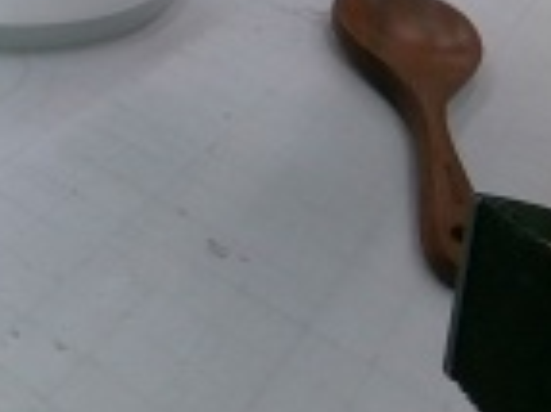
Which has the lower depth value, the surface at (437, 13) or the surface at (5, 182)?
The surface at (5, 182)
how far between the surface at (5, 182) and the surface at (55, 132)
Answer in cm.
Around 3.8 centimeters
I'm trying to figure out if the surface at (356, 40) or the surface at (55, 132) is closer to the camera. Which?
The surface at (55, 132)
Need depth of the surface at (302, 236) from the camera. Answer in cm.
Around 32.0 centimeters
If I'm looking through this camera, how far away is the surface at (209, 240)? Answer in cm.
Around 30.5 centimeters
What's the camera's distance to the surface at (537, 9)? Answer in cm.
Around 52.8 centimeters
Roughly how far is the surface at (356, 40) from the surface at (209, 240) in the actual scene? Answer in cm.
Around 15.5 centimeters
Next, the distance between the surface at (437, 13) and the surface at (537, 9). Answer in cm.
Around 9.7 centimeters
